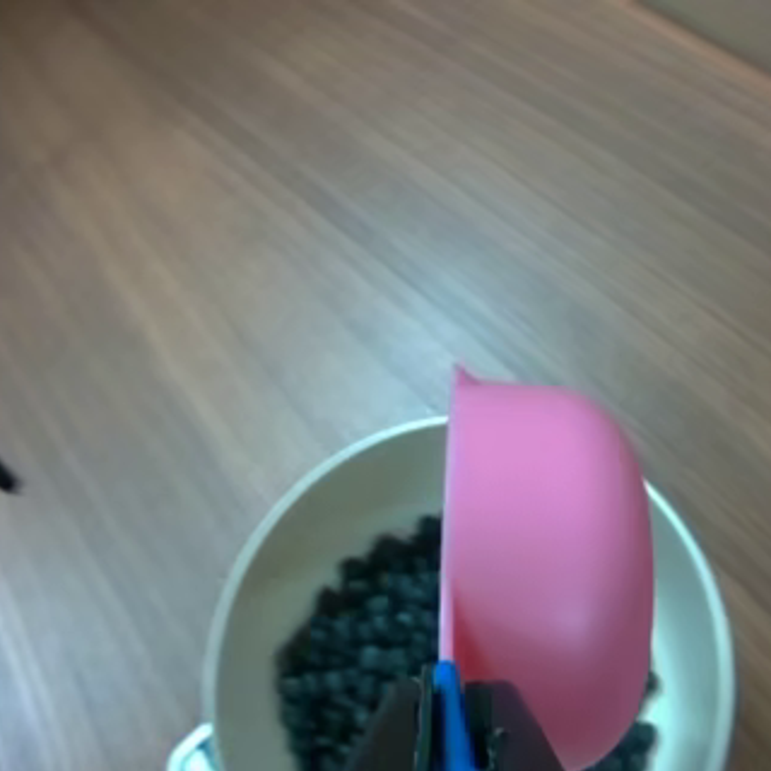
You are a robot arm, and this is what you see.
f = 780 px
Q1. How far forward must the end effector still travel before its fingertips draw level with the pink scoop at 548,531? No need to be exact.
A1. 3 centimeters

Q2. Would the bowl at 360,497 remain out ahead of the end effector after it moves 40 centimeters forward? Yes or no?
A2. No

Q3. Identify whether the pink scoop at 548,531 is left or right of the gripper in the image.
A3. Right

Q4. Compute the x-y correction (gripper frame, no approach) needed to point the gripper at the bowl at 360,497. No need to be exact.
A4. 4 centimeters left; 8 centimeters down

